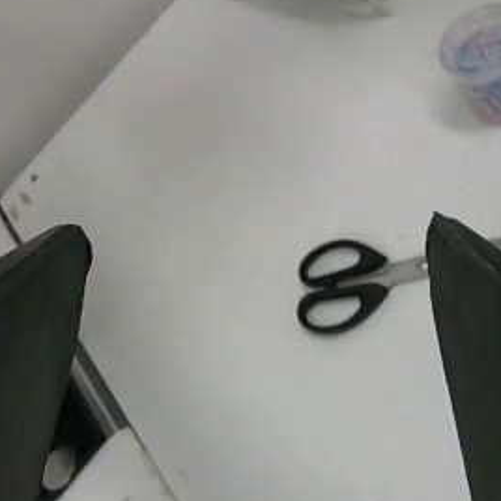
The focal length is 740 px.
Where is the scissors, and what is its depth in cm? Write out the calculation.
Location: (367, 281)
Edge pixels: (362, 243), (362, 322)
Apparent size = 322 - 243 = 79 px
Real size ~ 5.2 cm
Distance = focal length * real size / apparent size = 740 * 5.2 / 79 = 48.7 cm
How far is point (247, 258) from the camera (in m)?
0.535
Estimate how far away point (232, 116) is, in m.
0.643
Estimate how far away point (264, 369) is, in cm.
47.2
